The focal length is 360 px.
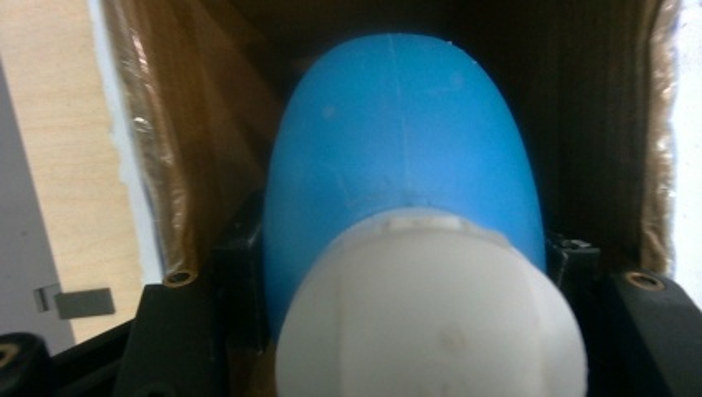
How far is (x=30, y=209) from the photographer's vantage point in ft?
0.94

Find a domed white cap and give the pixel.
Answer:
[431,318]

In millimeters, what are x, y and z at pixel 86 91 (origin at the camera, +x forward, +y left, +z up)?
(253, 188, 76)

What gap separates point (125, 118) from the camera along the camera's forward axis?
7.0 cm

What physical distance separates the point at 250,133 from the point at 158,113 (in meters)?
0.05

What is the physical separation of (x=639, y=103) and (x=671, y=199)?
19mm

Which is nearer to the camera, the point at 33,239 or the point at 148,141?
the point at 148,141

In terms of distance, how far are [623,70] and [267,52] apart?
13.0cm

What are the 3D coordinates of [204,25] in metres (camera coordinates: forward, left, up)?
(0.096, 0.039, 0.047)

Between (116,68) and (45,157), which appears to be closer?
(116,68)

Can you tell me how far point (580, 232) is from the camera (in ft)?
0.26

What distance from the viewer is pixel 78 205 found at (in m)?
0.27

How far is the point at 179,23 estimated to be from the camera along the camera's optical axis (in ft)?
0.27

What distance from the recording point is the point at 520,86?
109 millimetres

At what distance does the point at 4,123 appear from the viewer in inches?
10.76

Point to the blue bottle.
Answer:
[404, 141]

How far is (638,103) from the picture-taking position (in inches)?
2.60

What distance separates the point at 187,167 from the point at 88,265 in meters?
0.26

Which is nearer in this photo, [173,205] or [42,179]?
[173,205]
